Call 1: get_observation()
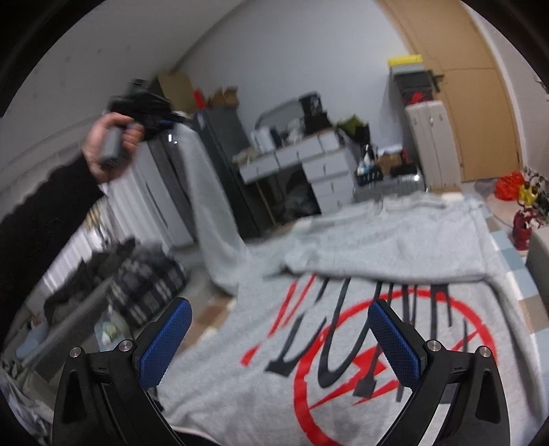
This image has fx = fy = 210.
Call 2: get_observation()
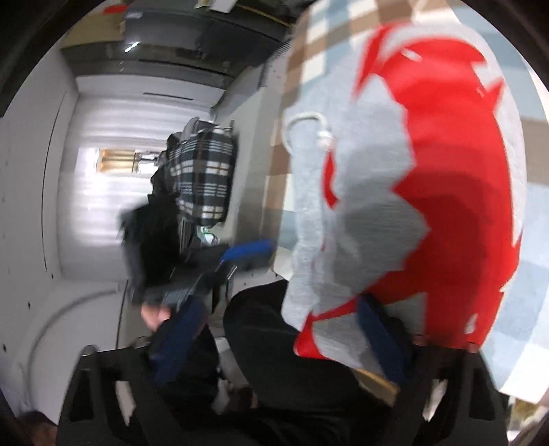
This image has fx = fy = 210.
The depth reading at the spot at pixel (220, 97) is 245.9 centimeters.
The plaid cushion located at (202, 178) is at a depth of 37.3 centimeters.
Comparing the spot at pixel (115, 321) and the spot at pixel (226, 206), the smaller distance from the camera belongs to the spot at pixel (226, 206).
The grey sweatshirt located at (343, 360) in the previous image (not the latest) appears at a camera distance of 22.4 centimeters.
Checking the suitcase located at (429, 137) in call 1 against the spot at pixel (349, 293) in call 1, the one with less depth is the spot at pixel (349, 293) in call 1.
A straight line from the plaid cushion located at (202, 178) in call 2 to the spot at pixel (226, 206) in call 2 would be 7.4 centimeters long.
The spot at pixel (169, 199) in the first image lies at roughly 270.2 centimeters from the camera.
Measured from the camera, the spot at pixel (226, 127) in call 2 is 46.9 centimeters away.
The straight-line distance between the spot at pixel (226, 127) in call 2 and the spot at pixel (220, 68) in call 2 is 224.7 centimeters.
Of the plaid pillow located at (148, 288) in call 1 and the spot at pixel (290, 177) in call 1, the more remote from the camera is the spot at pixel (290, 177) in call 1.
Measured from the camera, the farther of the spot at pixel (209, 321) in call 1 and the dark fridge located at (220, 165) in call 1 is the dark fridge located at (220, 165) in call 1.
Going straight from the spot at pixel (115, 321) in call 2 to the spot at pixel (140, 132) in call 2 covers 268.7 centimeters.
